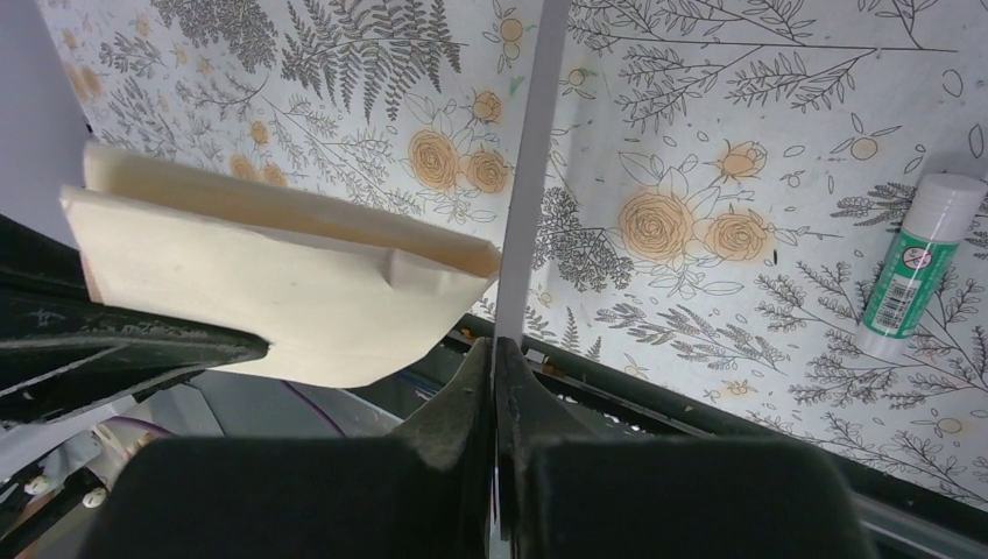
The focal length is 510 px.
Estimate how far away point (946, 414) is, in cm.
24.4
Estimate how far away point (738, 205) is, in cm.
24.7
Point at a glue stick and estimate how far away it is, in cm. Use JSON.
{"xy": [948, 198], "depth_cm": 19.0}
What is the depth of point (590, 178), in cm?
28.0
